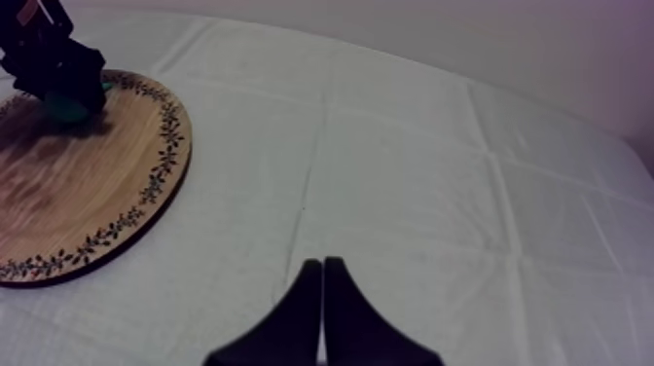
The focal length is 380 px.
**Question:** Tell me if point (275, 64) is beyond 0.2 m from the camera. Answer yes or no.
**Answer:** Yes.

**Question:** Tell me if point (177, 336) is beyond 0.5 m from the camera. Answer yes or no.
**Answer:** No.

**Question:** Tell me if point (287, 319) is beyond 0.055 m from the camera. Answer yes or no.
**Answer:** Yes.

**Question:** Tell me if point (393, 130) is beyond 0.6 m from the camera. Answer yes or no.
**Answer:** No.

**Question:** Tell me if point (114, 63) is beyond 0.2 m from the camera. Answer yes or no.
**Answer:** Yes.

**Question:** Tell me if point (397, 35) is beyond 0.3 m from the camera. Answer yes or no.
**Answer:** Yes.

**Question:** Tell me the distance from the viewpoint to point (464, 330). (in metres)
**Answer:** 0.289

